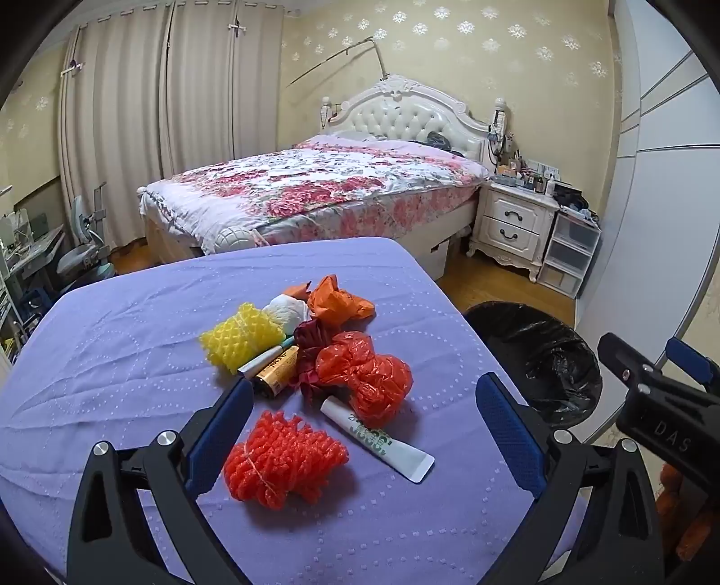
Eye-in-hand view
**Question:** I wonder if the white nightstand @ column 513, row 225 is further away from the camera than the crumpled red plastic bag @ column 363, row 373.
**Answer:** yes

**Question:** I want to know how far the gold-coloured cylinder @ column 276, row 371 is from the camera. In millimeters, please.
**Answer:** It's about 216 mm away.

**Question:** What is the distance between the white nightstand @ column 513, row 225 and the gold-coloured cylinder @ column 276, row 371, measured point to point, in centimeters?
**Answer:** About 176.6 cm.

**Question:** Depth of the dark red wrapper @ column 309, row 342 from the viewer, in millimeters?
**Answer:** It's roughly 226 mm from the lens.

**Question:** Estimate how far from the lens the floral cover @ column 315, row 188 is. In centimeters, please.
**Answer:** Around 77.9 cm.

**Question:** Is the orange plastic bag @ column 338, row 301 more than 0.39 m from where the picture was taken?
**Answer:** no

